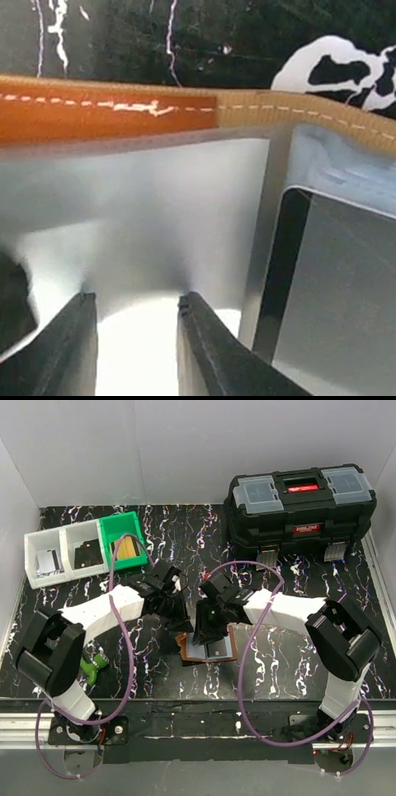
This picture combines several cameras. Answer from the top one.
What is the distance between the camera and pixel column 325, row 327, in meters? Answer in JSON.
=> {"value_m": 0.144}
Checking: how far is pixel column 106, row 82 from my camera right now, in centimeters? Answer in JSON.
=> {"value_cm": 13.3}
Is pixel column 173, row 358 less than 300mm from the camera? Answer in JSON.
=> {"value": true}
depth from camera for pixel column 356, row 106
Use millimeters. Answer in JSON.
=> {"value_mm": 124}
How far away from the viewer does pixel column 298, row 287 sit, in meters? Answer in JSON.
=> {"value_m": 0.143}
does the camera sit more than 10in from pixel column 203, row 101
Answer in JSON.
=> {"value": false}
